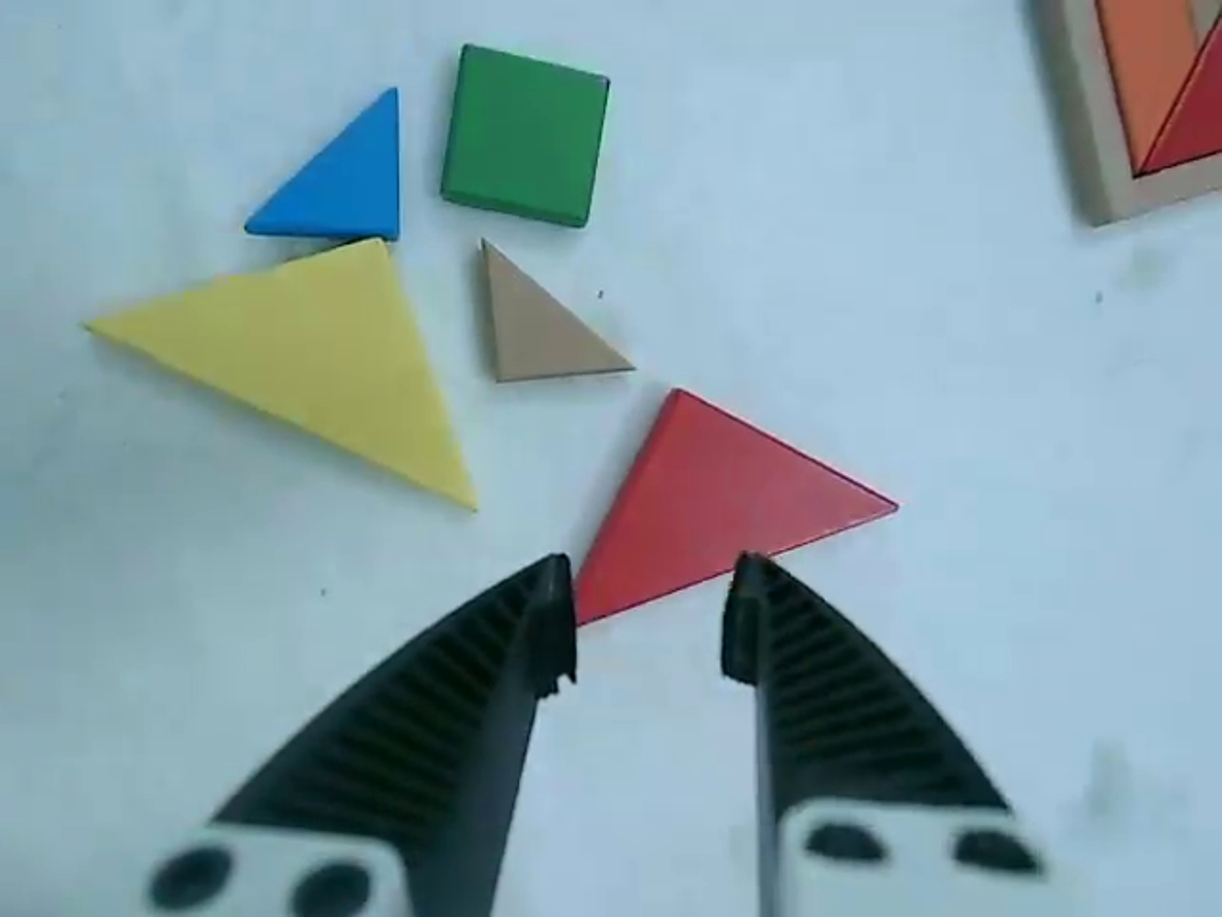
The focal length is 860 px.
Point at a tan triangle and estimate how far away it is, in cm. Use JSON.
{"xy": [541, 342], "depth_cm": 20.3}
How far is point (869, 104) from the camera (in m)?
0.218
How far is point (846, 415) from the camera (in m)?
0.223
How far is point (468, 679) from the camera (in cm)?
10.0
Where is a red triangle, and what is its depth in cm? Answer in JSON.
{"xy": [715, 488], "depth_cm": 21.1}
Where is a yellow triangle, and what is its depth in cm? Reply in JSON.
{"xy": [312, 339], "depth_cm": 19.5}
